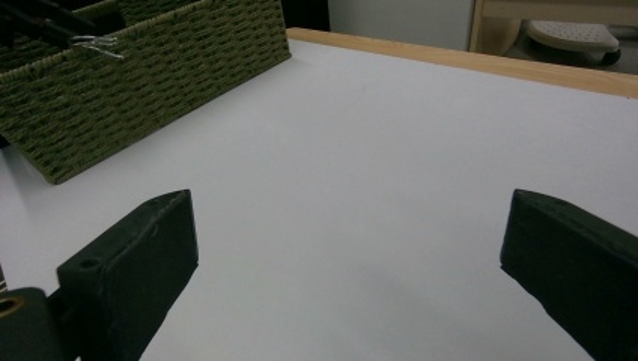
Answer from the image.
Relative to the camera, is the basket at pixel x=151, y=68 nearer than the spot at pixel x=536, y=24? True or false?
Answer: True.
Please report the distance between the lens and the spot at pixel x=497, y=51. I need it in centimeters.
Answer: Approximately 158.6 cm.
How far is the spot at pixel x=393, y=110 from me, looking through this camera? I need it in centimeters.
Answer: Approximately 36.8 cm.
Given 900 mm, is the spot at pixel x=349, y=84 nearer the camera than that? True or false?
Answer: True.
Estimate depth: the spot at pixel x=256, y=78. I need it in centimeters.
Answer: Approximately 49.4 cm.
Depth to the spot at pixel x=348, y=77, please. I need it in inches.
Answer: Approximately 17.6 in.
